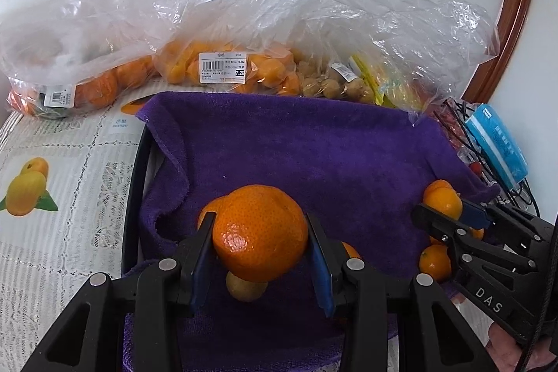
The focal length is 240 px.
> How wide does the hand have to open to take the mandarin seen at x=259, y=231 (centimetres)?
4.0
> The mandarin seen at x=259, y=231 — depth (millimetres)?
87
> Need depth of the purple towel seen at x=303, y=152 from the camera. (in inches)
8.7
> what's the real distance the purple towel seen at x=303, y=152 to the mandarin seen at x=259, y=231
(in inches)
5.7
